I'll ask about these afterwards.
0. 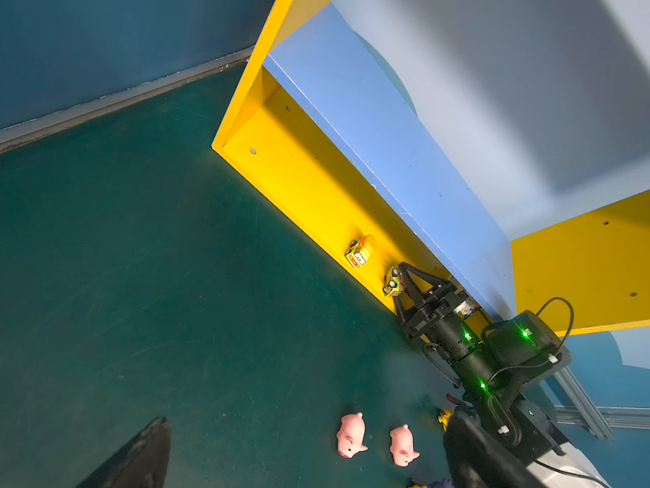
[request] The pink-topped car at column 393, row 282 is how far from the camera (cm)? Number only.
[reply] 43.4
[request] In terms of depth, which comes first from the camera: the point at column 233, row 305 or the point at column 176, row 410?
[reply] point at column 176, row 410
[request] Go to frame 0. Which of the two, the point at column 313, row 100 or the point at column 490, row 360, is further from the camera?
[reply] point at column 490, row 360
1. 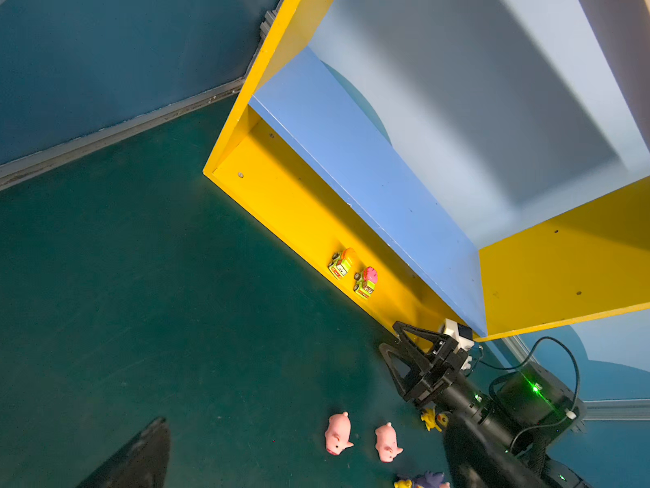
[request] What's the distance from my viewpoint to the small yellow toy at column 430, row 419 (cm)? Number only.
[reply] 48.0
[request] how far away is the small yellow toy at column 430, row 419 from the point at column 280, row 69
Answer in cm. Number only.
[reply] 56.6
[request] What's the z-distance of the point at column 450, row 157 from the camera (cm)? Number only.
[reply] 58.4
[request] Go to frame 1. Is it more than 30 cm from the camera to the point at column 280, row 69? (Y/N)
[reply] Y.
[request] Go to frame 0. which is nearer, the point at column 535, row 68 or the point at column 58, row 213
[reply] point at column 58, row 213
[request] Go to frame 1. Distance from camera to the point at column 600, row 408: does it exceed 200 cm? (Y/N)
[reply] N.
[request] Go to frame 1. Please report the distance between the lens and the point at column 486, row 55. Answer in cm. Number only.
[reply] 48.5
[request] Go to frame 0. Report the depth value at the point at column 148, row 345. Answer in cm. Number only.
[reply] 24.0
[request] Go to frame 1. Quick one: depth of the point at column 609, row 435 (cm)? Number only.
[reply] 74.6
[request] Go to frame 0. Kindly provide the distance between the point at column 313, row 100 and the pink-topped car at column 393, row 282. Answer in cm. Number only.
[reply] 26.9
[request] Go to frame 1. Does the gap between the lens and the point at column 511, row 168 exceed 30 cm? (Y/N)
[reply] Y.
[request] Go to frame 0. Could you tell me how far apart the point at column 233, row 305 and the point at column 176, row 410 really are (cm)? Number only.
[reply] 10.8
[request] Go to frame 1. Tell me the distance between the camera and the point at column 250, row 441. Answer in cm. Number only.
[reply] 29.0
